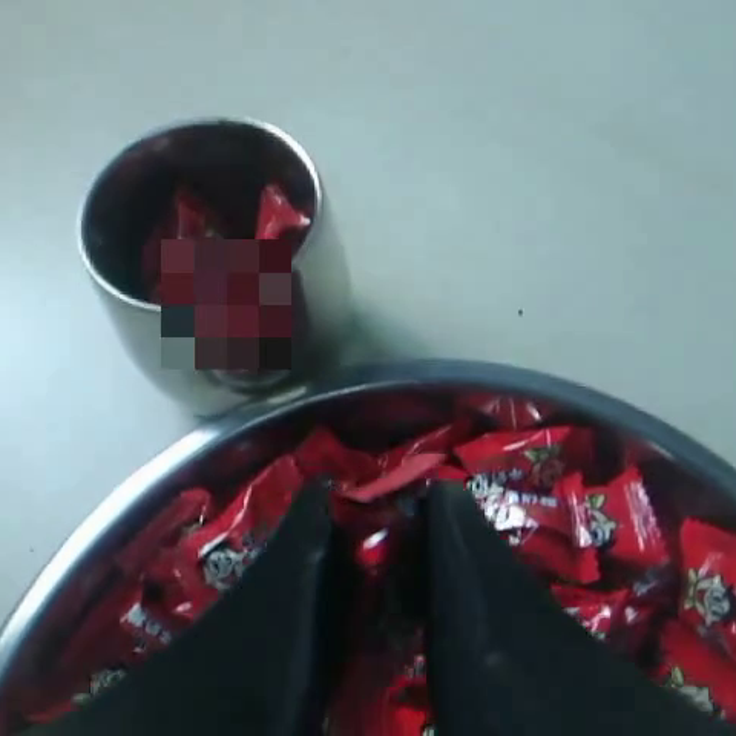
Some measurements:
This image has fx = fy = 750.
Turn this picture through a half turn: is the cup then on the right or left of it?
Right
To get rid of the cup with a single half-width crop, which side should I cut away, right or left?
Left
